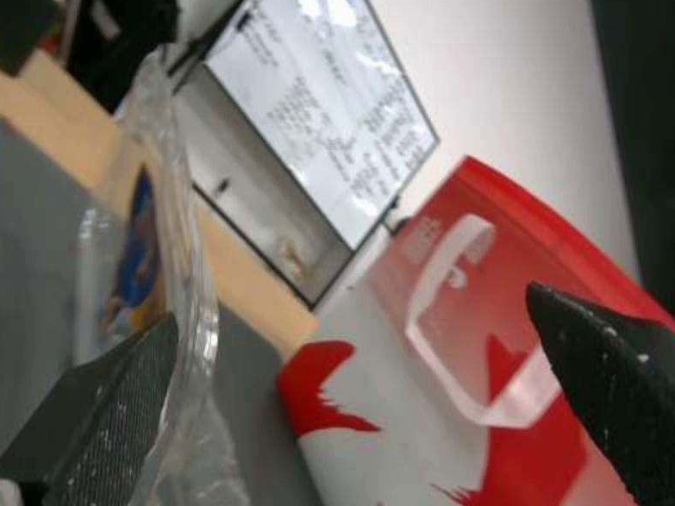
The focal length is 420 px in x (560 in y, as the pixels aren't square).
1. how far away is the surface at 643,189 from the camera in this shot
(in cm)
I'd estimate 414.0 cm.
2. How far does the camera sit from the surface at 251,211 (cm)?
The surface at 251,211 sits about 312.7 cm away.
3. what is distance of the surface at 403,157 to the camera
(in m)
3.101 m or so.
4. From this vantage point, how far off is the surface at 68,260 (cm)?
30.1 cm from the camera.
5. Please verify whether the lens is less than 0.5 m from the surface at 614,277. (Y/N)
Y
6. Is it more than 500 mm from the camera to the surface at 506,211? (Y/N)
N
